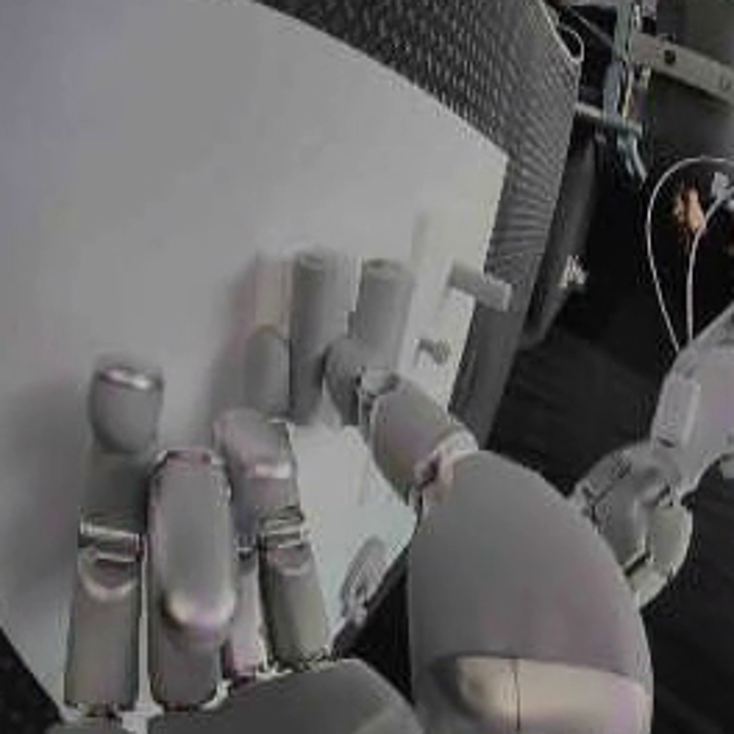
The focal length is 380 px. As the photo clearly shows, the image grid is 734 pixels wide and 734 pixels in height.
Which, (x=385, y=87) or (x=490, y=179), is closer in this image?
(x=385, y=87)

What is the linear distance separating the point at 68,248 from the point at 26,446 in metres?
0.04

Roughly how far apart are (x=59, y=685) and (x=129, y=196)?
14.5 cm

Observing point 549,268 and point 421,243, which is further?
point 549,268

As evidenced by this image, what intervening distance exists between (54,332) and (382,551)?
0.32m

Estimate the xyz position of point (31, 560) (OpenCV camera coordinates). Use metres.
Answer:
(-0.101, 0.043, 0.077)

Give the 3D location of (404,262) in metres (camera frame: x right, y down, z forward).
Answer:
(0.021, -0.047, 0.211)

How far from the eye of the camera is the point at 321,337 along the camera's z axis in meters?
0.13

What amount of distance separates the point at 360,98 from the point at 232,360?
0.10m

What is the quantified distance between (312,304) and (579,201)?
1519 mm

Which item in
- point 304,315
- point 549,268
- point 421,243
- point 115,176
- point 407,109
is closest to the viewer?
point 115,176

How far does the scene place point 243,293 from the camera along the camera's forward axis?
12.7 cm

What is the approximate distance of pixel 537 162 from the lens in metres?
0.43

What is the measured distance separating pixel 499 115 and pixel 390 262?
204 millimetres

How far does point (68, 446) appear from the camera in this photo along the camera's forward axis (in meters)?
0.08

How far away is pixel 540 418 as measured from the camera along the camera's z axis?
1657 millimetres

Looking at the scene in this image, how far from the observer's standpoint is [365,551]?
0.31 metres

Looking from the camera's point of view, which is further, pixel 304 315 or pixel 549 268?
pixel 549 268

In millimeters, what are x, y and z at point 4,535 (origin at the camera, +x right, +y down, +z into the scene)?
(-102, 33, 68)

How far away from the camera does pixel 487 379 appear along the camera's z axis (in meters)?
0.57

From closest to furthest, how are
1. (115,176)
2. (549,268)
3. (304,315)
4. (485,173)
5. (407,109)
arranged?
(115,176), (304,315), (407,109), (485,173), (549,268)

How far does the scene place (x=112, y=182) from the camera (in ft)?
0.26

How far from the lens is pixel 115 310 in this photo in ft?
0.29
